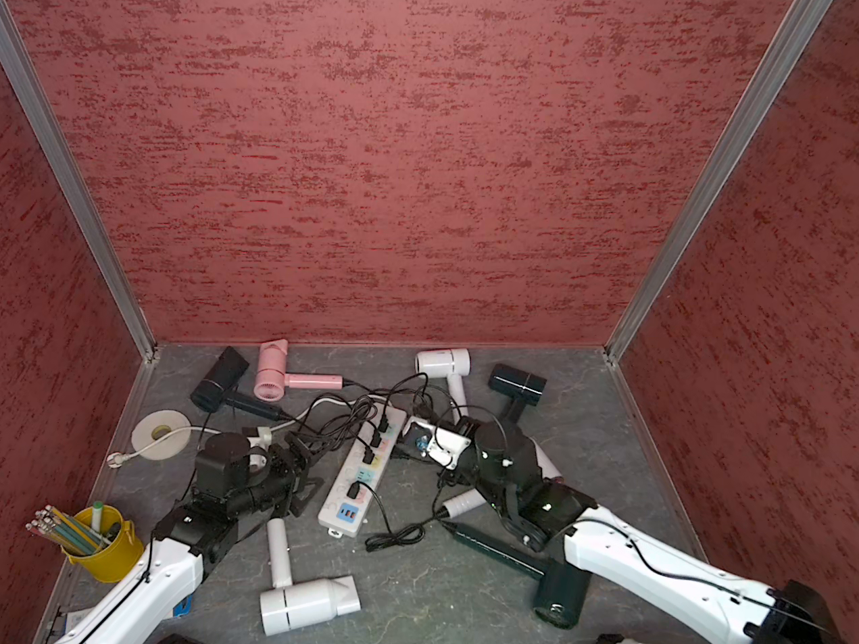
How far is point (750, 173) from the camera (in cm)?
84.7
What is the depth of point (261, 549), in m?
0.903
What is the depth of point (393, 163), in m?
0.901
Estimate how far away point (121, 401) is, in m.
1.159
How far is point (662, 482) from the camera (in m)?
1.046
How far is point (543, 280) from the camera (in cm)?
110.3
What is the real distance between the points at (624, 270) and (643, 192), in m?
0.185
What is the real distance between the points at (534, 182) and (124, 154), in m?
0.764
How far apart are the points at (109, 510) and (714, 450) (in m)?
1.104
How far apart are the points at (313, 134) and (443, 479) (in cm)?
63.1
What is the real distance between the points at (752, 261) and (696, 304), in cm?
14.7
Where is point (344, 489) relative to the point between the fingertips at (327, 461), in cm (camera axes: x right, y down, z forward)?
2.2, 7.6, 15.8
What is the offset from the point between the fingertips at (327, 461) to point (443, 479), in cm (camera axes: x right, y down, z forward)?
17.5, 1.6, -7.2
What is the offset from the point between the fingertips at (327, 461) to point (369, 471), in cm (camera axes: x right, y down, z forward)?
7.1, 4.5, 18.8
